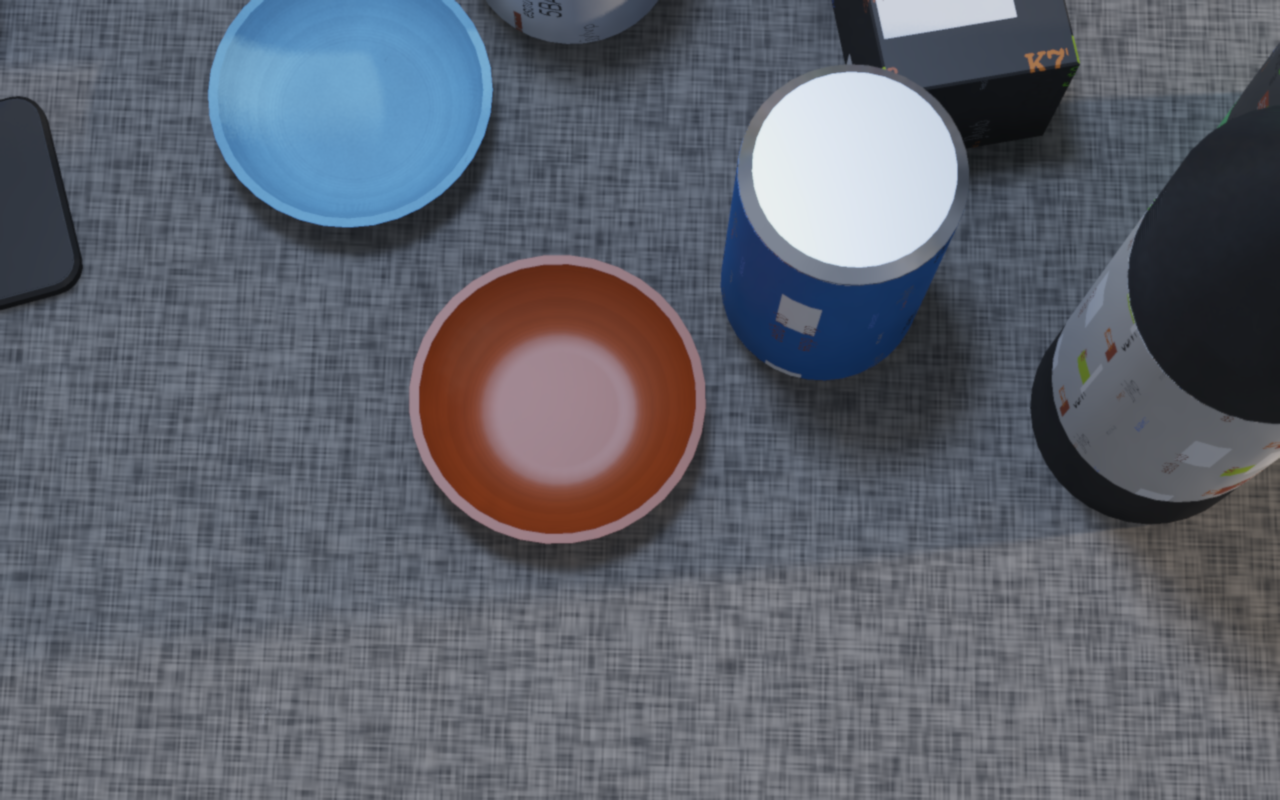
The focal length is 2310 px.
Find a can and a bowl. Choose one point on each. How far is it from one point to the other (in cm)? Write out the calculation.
Can: at (839, 219), depth ≈ 64.9 cm
Bowl: at (557, 399), depth ≈ 75.7 cm
Offset in the image plane ≈ 9.7 cm
Depth offset = 75.7 - 64.9 = 10.8 cm
Total distance = √(offset in the image plane² + depth offset²) = √(9.7² + 10.8²) = 14.5 cm
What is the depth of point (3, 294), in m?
0.760
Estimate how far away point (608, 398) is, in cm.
75.8
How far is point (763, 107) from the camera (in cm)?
66.0
